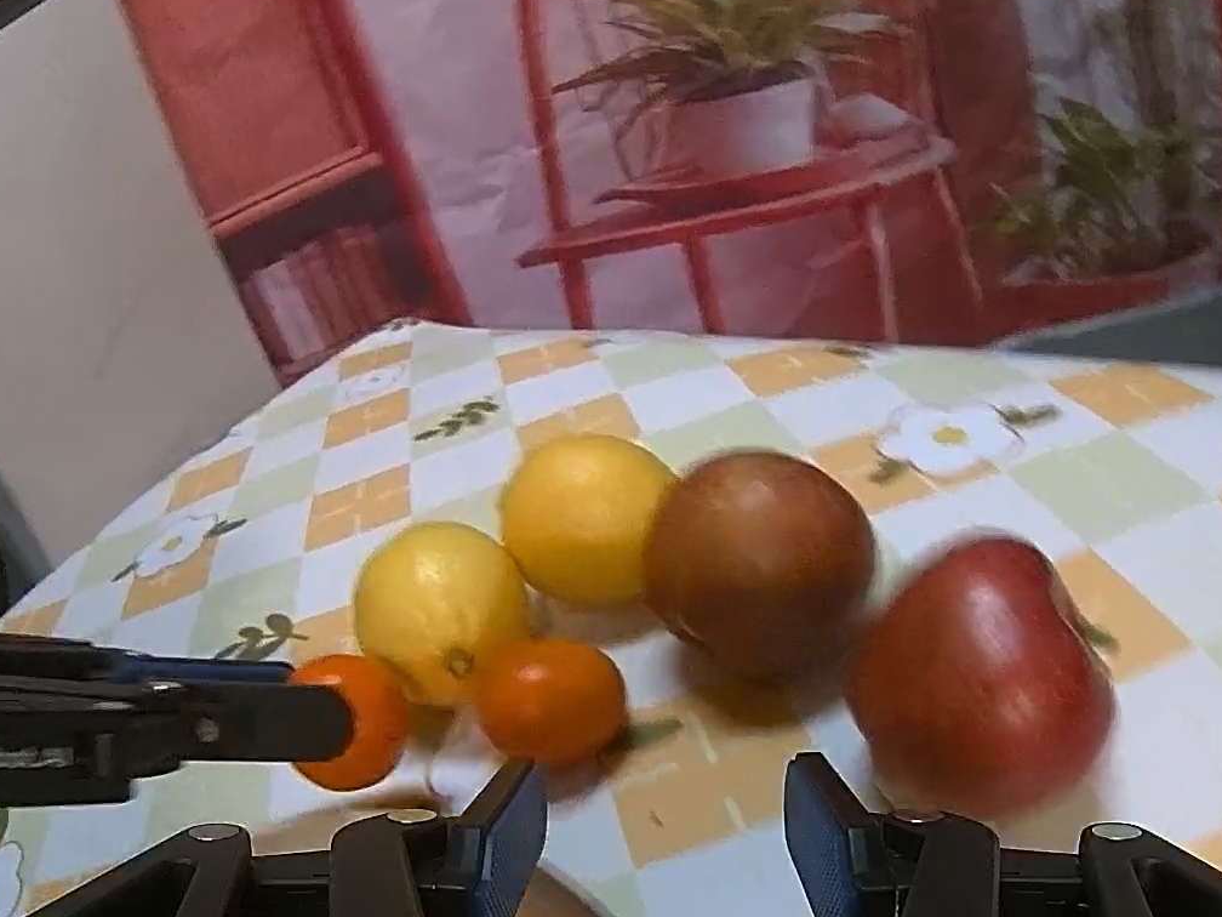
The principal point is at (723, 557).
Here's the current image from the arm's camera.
Question: Along the camera axes (x right, y down, z forward), how far is the red apple from the camera in each direction? Give signed values in centimetres.
Answer: (6.3, 2.6, 17.3)

